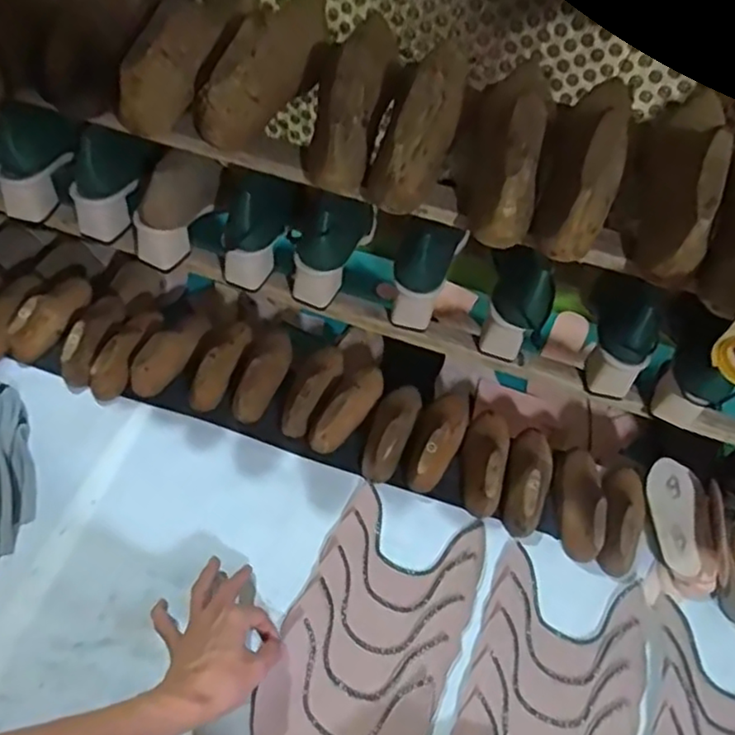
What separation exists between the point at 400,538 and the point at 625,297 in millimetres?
360

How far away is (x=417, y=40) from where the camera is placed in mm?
820

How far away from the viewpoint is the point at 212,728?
0.59 m

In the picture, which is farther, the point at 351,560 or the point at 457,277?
the point at 457,277

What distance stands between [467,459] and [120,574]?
40.4 centimetres

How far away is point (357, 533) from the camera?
706 mm

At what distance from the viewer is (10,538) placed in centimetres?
66.3

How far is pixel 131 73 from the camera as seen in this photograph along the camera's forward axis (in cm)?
55.4

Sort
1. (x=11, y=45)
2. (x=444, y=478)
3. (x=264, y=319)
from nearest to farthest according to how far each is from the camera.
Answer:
1. (x=11, y=45)
2. (x=444, y=478)
3. (x=264, y=319)

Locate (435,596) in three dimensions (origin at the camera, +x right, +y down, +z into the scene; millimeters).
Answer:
(72, 244, 674)

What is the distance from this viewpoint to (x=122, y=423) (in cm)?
75.7

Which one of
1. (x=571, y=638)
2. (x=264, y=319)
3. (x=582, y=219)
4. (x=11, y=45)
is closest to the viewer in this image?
(x=582, y=219)

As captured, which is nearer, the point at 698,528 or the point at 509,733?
the point at 509,733

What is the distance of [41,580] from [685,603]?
2.240 feet

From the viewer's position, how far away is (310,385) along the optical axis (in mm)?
751

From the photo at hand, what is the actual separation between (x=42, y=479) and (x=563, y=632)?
594 millimetres

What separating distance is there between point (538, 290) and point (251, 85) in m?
0.34

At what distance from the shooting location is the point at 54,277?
89.5 cm

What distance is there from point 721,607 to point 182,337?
0.69m

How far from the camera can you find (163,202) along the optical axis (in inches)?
27.24

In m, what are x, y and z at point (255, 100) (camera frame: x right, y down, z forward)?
(-0.104, -0.247, 0.586)

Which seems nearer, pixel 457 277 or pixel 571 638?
pixel 571 638

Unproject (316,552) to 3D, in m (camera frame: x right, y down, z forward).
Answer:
(-0.055, 0.200, 0.687)
